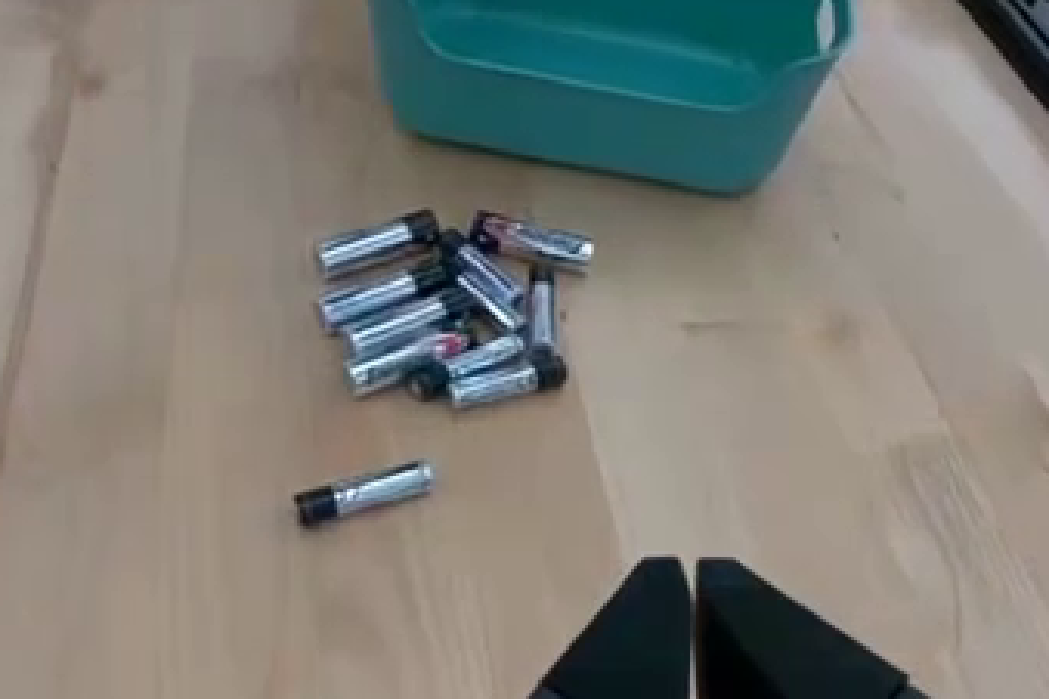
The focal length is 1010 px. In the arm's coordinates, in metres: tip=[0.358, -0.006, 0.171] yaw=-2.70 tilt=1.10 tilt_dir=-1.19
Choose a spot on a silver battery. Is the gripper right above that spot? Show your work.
Silver battery: at (518, 239)
Where the gripper would land: below the image
Offset right in the image ≈ -0.025 m
Offset up in the image ≈ 0.262 m
Image right, in the arm's axes = (cos(yaw), sin(yaw)) = (cos(-2.70), sin(-2.70)) = (-0.904, -0.427)
Image up, in the arm's axes = (-sin(yaw), cos(yaw)) = (0.427, -0.904)
Move = offset right · image right + offset up · image up = -0.025 · (-0.904, -0.427) + 0.262 · (0.427, -0.904) = (0.134, -0.226) m
New position = tip + move = (0.358, -0.006) + (0.134, -0.226) = (0.492, -0.232) m
Distance to move = √(0.134² + (-0.226)²) = 0.263 m
Lined up (within 0.02 m)? 0.263 ≥ 0.02, so no
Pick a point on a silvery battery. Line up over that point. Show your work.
Silvery battery: at (382, 369)
Where the gripper would land: below the image
Offset right in the image ≈ -0.068 m
Offset up in the image ≈ 0.186 m
Image right, in the arm's axes = (cos(yaw), sin(yaw)) = (cos(-2.70), sin(-2.70)) = (-0.904, -0.427)
Image up, in the arm's axes = (-sin(yaw), cos(yaw)) = (0.427, -0.904)
Move = offset right · image right + offset up · image up = -0.068 · (-0.904, -0.427) + 0.186 · (0.427, -0.904) = (0.141, -0.139) m
New position = tip + move = (0.358, -0.006) + (0.141, -0.139) = (0.499, -0.145) m
Distance to move = √(0.141² + (-0.139)²) = 0.198 m
Lined up to begin with (within 0.02 m)? 0.198 ≥ 0.02, so no
